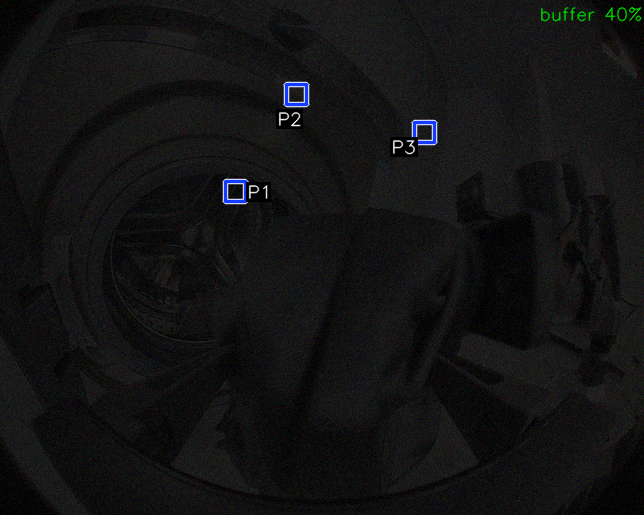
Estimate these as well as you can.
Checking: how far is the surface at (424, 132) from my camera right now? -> From the look of it, the surface at (424, 132) is 59.0 in from the camera.
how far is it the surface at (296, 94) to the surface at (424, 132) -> The estimated distance from the surface at (424, 132) to the surface at (296, 94) is 80.5 in.
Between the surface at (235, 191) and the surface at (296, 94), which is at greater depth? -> In terms of distance to the camera, between the surface at (235, 191) and the surface at (296, 94) the larger belongs to the surface at (235, 191).
